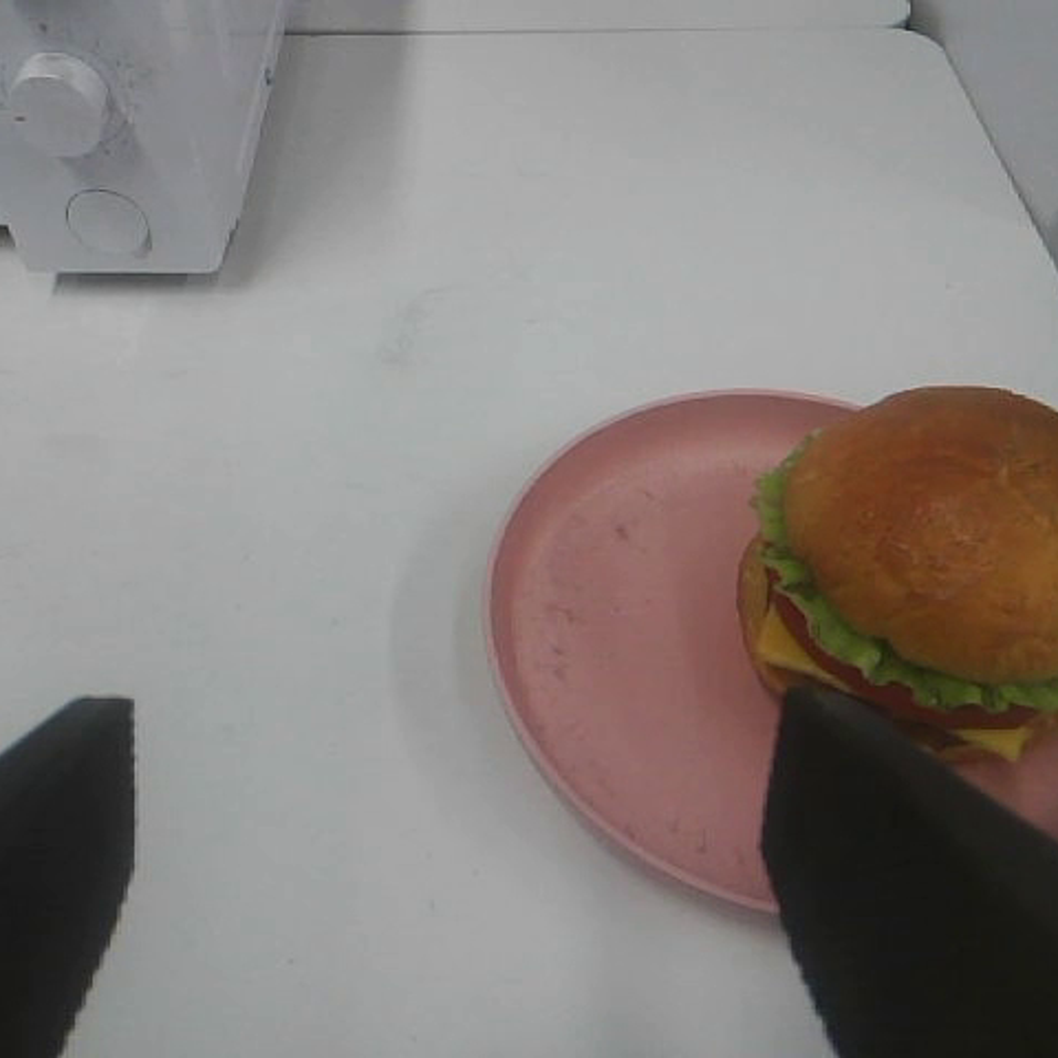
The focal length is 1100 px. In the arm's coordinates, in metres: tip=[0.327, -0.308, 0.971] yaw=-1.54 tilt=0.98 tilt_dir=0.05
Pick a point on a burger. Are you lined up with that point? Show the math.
Burger: pixel (957, 569)
Going straight down, the gripper lands: below the picture
Offset right in the picture ≈ 0.137 m
Offset up in the picture ≈ 0.109 m
Picture right, in the arm's axes = (cos(yaw), sin(yaw)) = (cos(-1.54), sin(-1.54)) = (0.031, -1.000)
Picture up, in the arm's axes = (-sin(yaw), cos(yaw)) = (1.000, 0.031)
Move = offset right × picture right + offset up × picture up = 0.137 × (0.031, -1.000) + 0.109 × (1.000, 0.031) = (0.113, -0.134) m
Target = tip + move = (0.327, -0.308) + (0.113, -0.134) = (0.440, -0.442) m
Length of the move = √(0.113² + (-0.134)²) = 0.175 m
Lined up (within 0.02 m)? 0.175 ≥ 0.02, so no
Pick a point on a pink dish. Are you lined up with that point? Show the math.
Pink dish: pixel (629, 640)
Going straight down, the gripper lands: below the picture
Offset right in the picture ≈ 0.065 m
Offset up in the picture ≈ 0.141 m
Picture right, in the arm's axes = (cos(yaw), sin(yaw)) = (cos(-1.54), sin(-1.54)) = (0.031, -1.000)
Picture up, in the arm's axes = (-sin(yaw), cos(yaw)) = (1.000, 0.031)
Move = offset right × picture right + offset up × picture up = 0.065 × (0.031, -1.000) + 0.141 × (1.000, 0.031) = (0.143, -0.061) m
Target = tip + move = (0.327, -0.308) + (0.143, -0.061) = (0.470, -0.369) m
Length of the move = √(0.143² + (-0.061)²) = 0.155 m
Lined up (within 0.02 m)? 0.155 ≥ 0.02, so no
